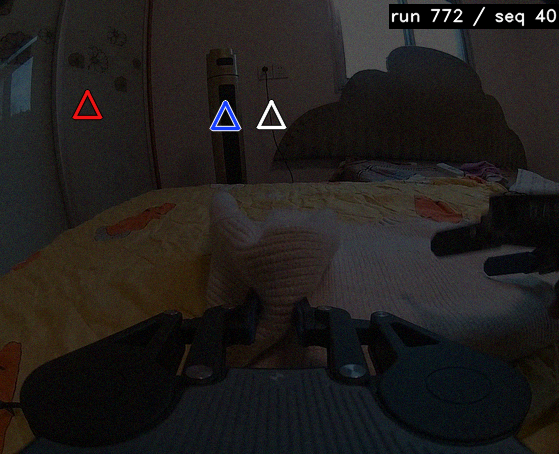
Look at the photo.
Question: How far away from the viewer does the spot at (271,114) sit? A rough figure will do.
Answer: approximately 1.38 m

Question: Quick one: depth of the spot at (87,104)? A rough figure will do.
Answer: approximately 0.78 m

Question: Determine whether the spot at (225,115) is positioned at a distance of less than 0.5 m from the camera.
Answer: no

